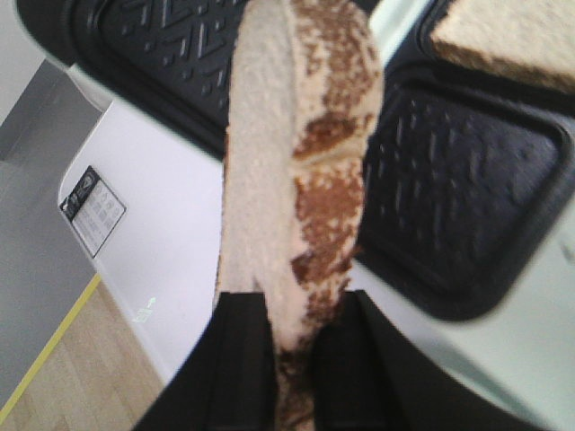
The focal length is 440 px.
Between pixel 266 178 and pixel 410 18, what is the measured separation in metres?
0.24

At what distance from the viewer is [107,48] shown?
23.3 centimetres

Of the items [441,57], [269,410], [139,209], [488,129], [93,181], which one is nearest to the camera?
[269,410]

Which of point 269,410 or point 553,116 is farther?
point 553,116

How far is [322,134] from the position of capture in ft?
0.27

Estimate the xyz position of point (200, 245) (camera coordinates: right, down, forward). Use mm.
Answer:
(-79, 38, 416)

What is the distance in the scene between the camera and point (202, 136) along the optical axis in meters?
0.26

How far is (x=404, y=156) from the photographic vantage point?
267mm

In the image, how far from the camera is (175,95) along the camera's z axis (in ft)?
0.81

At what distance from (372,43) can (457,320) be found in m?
0.17

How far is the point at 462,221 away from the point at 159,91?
0.18 m

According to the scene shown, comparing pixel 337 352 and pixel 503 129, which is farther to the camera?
pixel 503 129

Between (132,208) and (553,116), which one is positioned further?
(132,208)

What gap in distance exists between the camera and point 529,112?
235 mm

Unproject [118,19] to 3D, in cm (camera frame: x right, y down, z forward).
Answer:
(-8.6, -9.6, 23.0)

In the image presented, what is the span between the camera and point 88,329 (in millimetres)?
1836

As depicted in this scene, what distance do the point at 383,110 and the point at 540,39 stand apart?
92 millimetres

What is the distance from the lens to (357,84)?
82 millimetres

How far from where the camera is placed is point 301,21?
0.276 ft

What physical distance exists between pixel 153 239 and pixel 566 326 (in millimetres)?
371

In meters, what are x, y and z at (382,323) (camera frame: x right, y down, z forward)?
(0.022, 0.026, 0.099)

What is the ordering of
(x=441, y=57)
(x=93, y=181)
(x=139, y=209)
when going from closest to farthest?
(x=441, y=57) → (x=139, y=209) → (x=93, y=181)

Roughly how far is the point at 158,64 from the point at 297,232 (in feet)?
0.61
